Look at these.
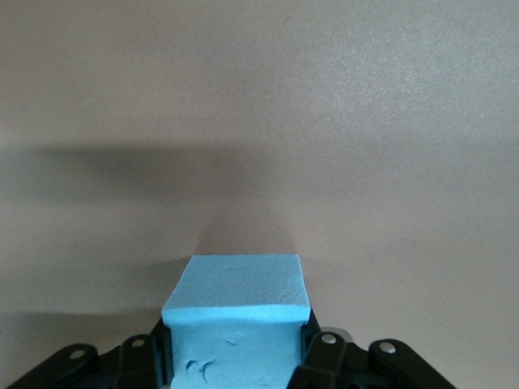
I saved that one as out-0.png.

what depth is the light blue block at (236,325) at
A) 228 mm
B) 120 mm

B) 120 mm

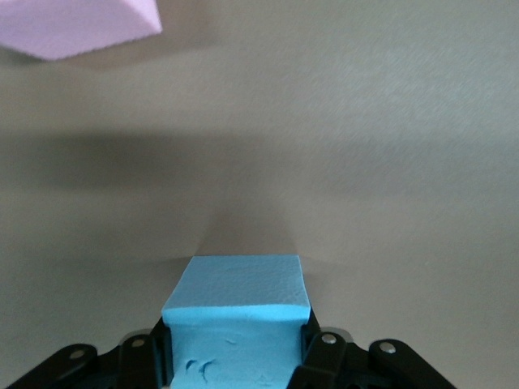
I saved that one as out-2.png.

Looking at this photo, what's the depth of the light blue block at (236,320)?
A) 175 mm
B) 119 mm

B) 119 mm

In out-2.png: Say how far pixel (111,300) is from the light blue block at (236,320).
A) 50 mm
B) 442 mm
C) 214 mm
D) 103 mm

D) 103 mm

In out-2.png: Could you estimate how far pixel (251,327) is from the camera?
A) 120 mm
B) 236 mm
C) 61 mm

A) 120 mm

